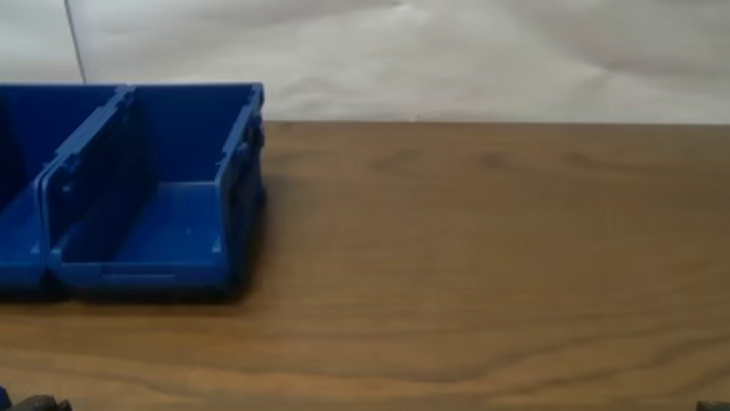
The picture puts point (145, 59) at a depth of 0.585 m.
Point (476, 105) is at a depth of 0.594 m.
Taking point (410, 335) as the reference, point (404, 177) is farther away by 0.158 m.
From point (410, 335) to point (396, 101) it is 0.286 m.
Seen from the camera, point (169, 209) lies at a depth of 0.481 m.
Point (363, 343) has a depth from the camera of 0.360 m.
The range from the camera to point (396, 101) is 0.596 m.
